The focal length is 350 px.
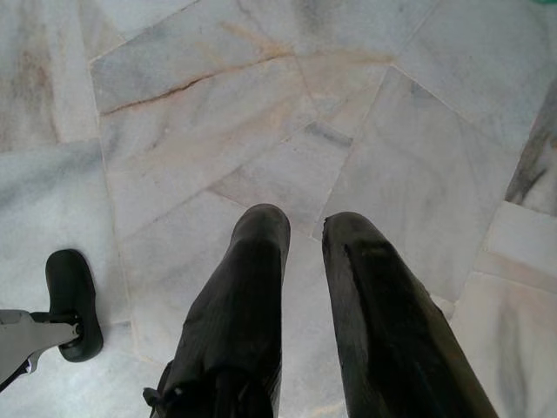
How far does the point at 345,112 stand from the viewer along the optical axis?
0.699 m

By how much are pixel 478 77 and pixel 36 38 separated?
34.53 inches

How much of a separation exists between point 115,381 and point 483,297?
2.385 feet

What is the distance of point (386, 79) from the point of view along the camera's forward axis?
2.334ft

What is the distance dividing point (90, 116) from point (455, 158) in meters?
0.720

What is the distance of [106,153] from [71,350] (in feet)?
1.147

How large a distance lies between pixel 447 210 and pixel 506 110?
0.252m

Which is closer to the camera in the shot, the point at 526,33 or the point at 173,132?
the point at 173,132

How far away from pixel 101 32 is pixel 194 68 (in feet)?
0.613

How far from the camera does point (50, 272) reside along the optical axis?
623 millimetres

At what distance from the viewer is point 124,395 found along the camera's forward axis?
638 millimetres

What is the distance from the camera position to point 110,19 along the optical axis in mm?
671

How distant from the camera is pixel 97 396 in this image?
63.5 cm

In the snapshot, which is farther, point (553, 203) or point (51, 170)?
point (553, 203)

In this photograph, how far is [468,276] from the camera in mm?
709

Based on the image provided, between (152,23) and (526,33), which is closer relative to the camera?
(152,23)

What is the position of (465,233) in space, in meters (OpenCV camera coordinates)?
(0.381, 0.058, 0.713)

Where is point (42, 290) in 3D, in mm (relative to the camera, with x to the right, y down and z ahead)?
(-426, 154, 636)

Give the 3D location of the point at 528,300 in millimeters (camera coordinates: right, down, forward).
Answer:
(514, 196, 717)

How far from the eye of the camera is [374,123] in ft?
2.311

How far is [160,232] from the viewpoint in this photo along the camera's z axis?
2.152ft
